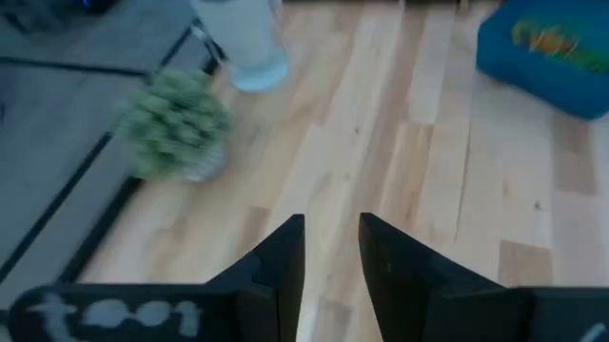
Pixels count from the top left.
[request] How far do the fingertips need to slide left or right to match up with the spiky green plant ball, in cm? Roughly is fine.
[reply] left 17
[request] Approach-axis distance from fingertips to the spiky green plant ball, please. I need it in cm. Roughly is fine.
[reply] 26
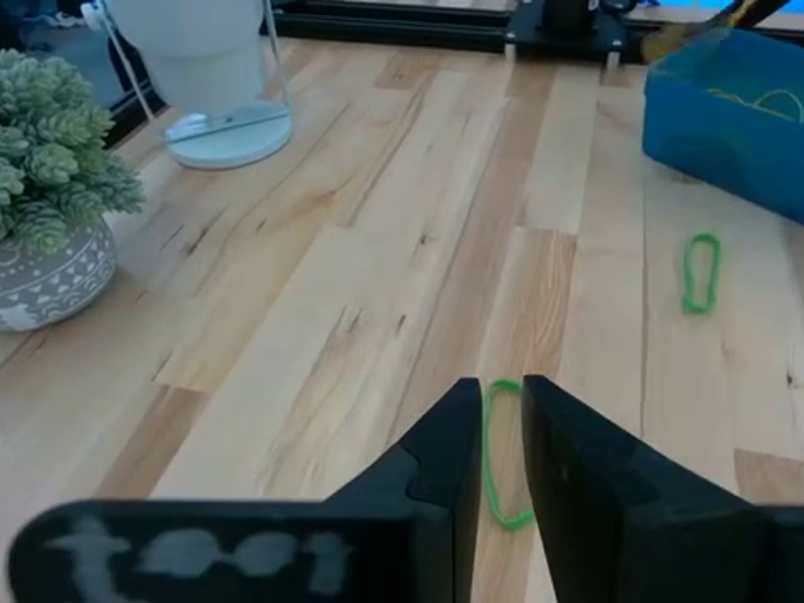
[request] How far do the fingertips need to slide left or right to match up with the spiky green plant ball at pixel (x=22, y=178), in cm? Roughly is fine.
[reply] left 22
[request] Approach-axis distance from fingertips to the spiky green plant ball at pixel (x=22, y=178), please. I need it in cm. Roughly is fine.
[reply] 17
